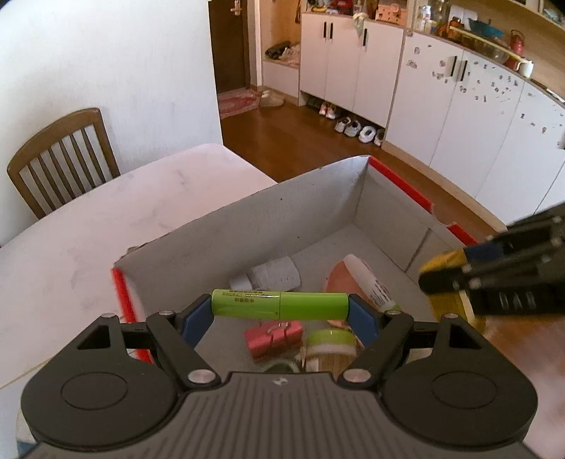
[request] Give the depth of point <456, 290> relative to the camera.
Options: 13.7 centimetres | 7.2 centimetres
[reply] 13.7 centimetres
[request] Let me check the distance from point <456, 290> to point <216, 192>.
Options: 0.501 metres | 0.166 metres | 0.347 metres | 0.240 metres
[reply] 0.347 metres
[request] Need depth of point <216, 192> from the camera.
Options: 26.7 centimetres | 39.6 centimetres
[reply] 39.6 centimetres
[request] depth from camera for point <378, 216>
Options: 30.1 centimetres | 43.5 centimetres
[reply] 30.1 centimetres
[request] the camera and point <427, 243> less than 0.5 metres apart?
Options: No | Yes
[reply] Yes
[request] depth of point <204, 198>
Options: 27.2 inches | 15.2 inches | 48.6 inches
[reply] 15.2 inches
